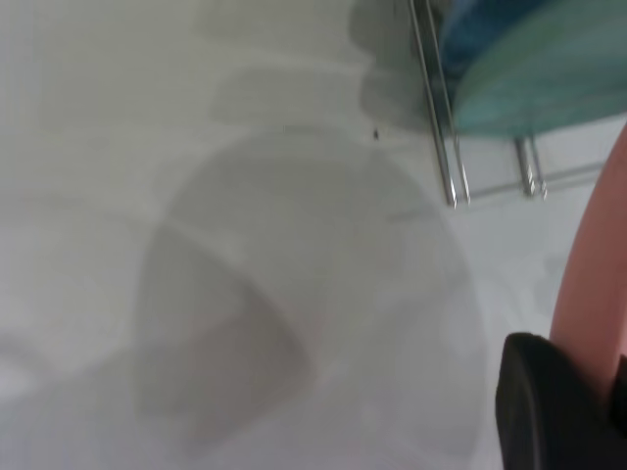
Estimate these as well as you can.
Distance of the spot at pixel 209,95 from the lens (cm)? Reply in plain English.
In this image, the depth of the spot at pixel 209,95 is roughly 25.3 cm.
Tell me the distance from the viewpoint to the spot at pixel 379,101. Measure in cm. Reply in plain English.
From the lens, the spot at pixel 379,101 is about 31.7 cm away.
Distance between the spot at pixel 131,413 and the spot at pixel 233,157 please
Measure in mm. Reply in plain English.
The estimated distance from the spot at pixel 233,157 to the spot at pixel 131,413 is 110 mm.
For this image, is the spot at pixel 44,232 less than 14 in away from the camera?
Yes.
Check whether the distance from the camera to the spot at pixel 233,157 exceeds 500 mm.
No.
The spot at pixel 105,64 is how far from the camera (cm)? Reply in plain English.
The spot at pixel 105,64 is at a depth of 22.8 cm.
